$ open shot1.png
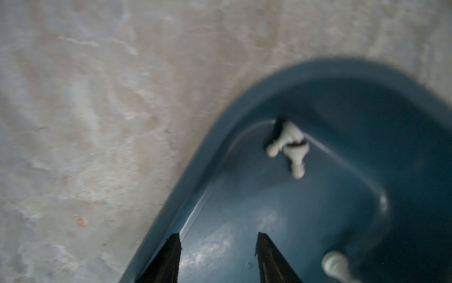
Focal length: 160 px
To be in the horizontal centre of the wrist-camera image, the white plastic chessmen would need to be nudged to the left.
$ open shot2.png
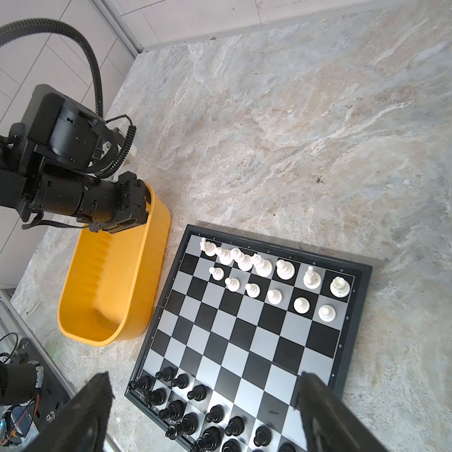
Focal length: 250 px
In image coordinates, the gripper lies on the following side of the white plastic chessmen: left.
